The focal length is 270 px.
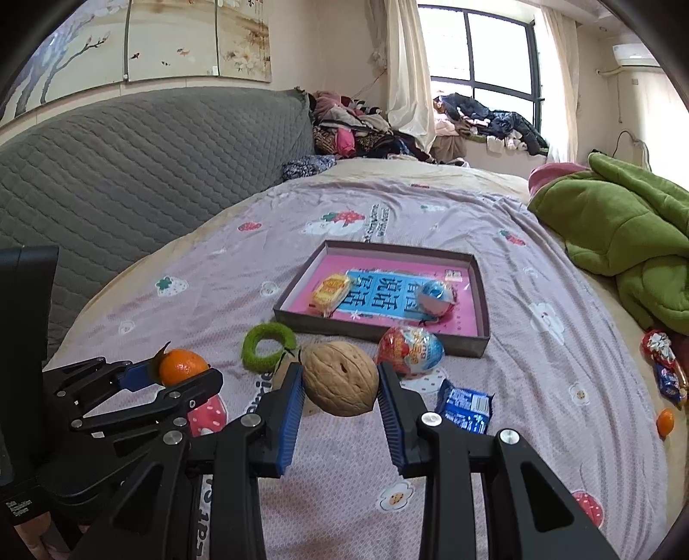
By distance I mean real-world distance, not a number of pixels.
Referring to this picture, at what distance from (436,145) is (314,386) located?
2735 millimetres

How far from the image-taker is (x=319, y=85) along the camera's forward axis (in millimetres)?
1985

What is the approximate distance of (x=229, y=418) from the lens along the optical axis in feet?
0.83

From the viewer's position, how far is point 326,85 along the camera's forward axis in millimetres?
2081

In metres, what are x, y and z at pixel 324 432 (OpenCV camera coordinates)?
(-0.017, 0.128, 0.237)

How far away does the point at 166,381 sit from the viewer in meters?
0.14

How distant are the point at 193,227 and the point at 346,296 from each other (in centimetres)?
70.3

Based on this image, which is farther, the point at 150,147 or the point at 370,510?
the point at 150,147

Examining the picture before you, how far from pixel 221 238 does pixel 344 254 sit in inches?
14.34

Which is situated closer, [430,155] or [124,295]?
[124,295]

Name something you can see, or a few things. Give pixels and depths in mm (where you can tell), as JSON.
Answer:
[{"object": "tan walnut", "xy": [340, 378], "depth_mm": 101}, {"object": "small tangerine", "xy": [665, 421]}, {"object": "red-blue wrapped candy", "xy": [665, 364]}]

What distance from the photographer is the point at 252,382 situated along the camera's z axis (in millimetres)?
303

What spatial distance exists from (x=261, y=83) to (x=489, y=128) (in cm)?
223.7

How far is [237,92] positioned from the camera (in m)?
0.95

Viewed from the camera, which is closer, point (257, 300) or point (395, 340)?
point (395, 340)

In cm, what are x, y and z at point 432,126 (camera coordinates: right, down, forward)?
(84.9, -165.0, 199.1)

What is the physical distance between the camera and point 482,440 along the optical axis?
0.07 metres

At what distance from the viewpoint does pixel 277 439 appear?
6.9 centimetres
